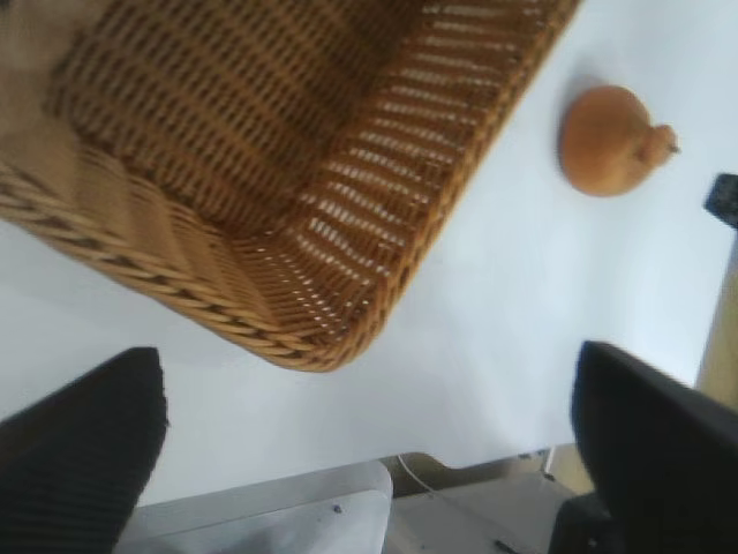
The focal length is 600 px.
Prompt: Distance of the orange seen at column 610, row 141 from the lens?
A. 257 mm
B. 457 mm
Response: B

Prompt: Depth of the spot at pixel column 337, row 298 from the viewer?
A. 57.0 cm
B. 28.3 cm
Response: B

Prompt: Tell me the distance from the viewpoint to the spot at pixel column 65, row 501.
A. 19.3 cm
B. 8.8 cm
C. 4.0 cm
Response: B

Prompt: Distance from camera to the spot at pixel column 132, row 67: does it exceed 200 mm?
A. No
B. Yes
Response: B

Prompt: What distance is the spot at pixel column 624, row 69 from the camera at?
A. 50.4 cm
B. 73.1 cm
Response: A

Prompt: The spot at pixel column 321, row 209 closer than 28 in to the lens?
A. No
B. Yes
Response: B

